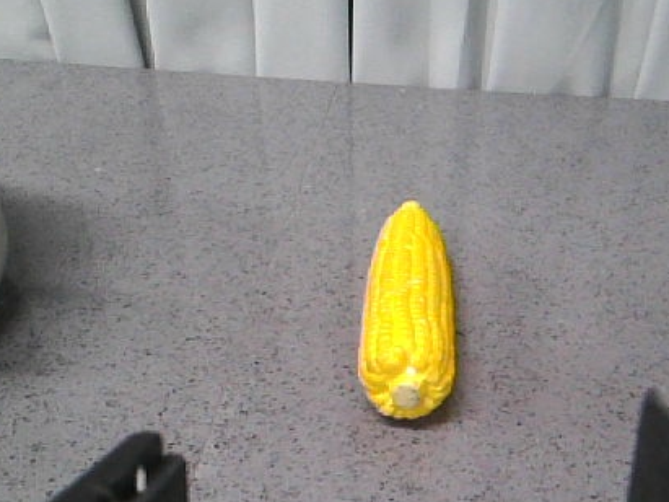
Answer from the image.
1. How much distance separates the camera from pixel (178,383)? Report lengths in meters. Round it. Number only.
0.43
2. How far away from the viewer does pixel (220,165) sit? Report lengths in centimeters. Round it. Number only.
63
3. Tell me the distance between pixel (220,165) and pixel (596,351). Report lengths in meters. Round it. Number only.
0.33
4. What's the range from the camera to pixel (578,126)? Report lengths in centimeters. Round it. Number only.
69
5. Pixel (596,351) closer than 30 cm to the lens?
nope
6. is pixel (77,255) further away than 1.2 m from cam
nope
